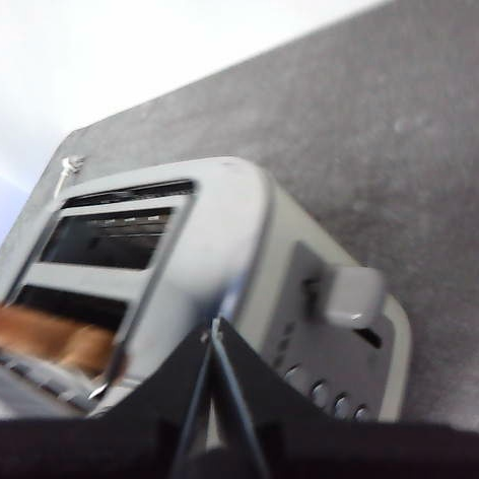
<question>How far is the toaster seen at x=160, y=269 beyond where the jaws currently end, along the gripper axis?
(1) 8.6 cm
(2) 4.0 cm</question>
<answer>(1)</answer>
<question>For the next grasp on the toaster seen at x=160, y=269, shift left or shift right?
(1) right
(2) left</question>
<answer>(2)</answer>
